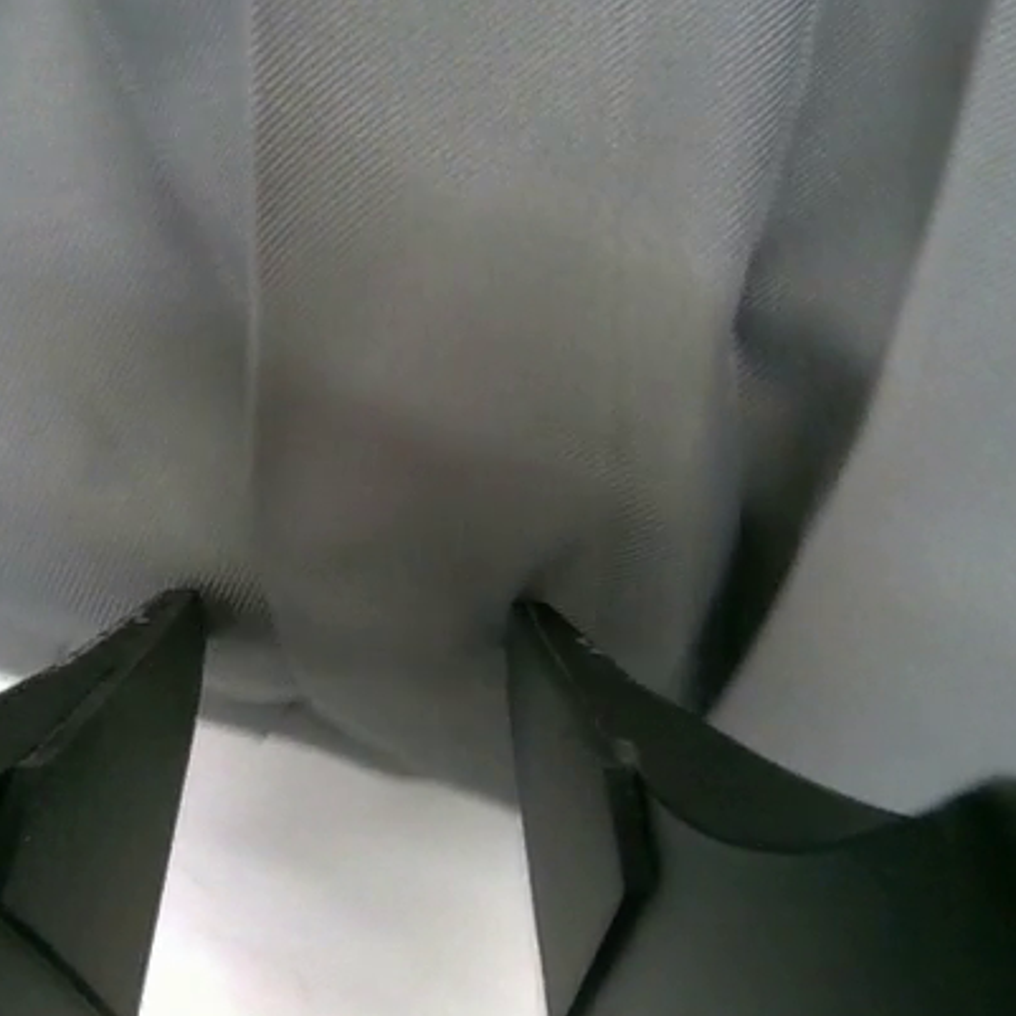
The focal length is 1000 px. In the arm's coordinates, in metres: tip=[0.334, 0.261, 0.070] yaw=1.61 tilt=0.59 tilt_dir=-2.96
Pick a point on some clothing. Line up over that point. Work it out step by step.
Clothing: at (692, 272)
Going straight down, the gripper lands at: (351, 627)
Error right in the picture ≈ 0.043 m
Error up in the picture ≈ 0.053 m
Picture right, in the arm's axes = (cos(yaw), sin(yaw)) = (cos(1.61), sin(1.61)) = (-0.039, 0.999)
Picture up, in the arm's axes = (-sin(yaw), cos(yaw)) = (-0.999, -0.039)
Move = error right · picture right + error up · picture up = 0.043 · (-0.039, 0.999) + 0.053 · (-0.999, -0.039) = (-0.055, 0.041) m
Goal = tip + move = (0.334, 0.261) + (-0.055, 0.041) = (0.279, 0.302) m
Length of the move = √((-0.055)² + 0.041²) = 0.069 m
Lined up before moving (within 0.02 m)? 0.069 ≥ 0.02, so no
